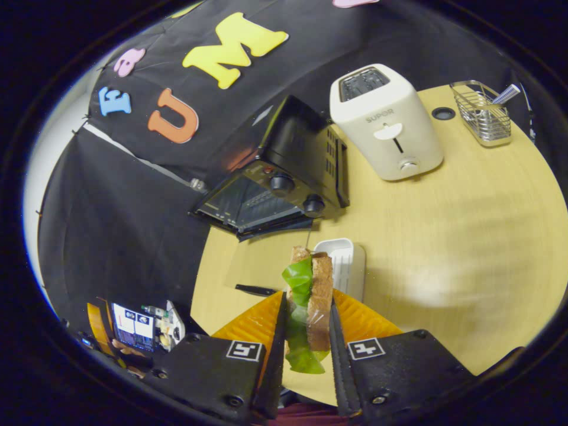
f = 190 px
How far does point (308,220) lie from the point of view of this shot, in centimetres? About 36.2 cm.
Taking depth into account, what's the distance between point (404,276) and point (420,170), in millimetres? About 180 mm.
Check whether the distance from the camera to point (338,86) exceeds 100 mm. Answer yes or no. Yes.
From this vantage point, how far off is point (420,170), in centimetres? About 22.7 cm.
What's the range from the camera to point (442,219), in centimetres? About 19.1 cm.
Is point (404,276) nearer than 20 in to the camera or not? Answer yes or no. Yes.
